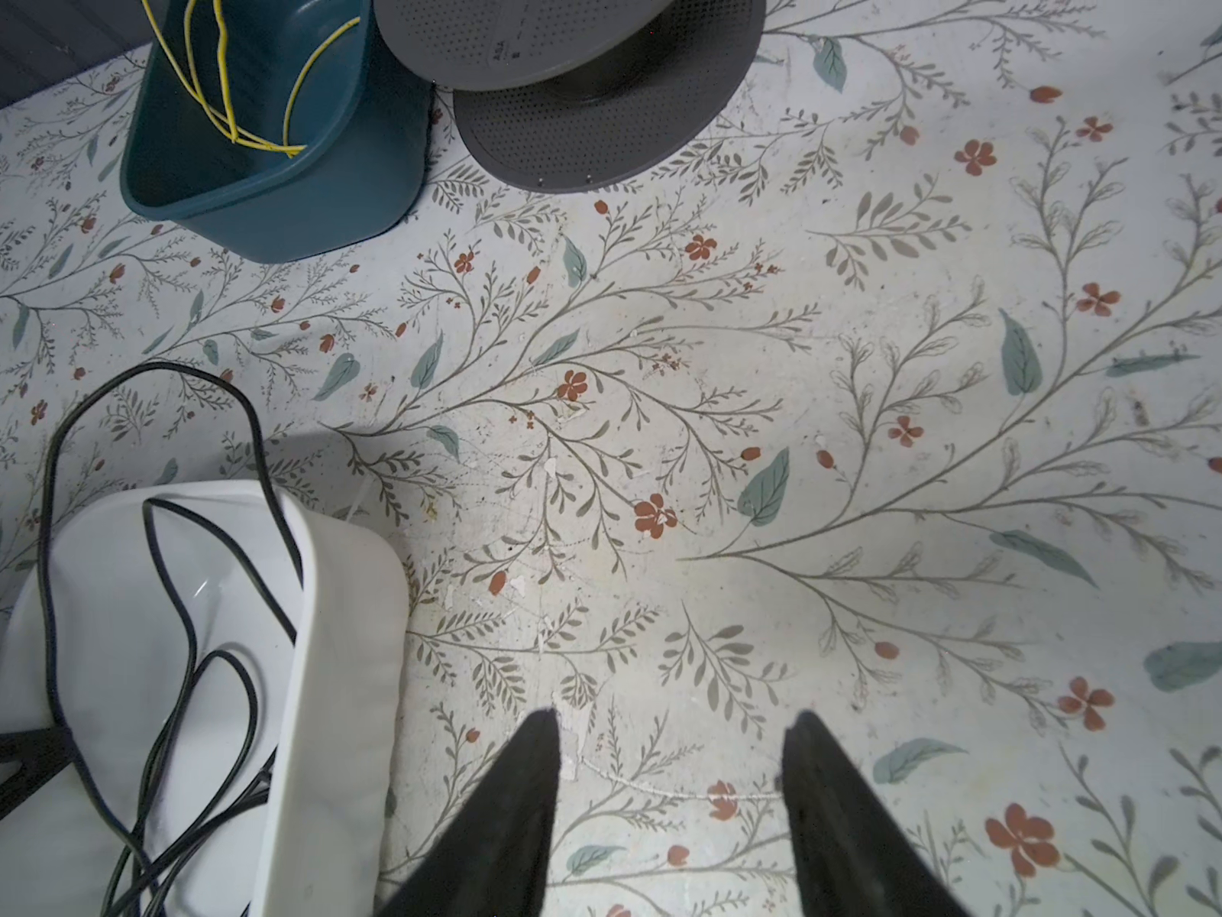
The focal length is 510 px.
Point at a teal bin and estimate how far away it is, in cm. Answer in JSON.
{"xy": [285, 208], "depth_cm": 27.6}
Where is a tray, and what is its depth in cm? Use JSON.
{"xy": [331, 674], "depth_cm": 17.7}
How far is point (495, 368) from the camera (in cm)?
27.0
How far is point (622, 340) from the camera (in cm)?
25.4
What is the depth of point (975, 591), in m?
0.188
